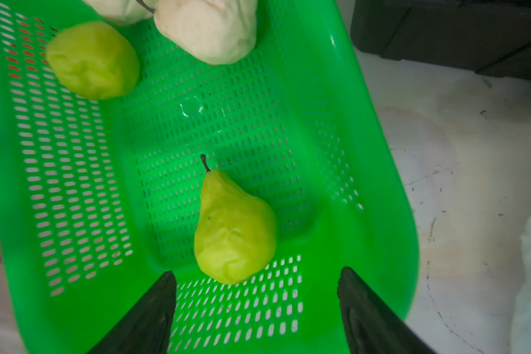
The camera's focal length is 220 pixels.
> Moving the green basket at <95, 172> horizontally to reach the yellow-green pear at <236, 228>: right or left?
Right.
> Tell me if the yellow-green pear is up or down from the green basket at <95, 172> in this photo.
Down.
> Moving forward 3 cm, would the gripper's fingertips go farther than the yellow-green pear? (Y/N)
N.
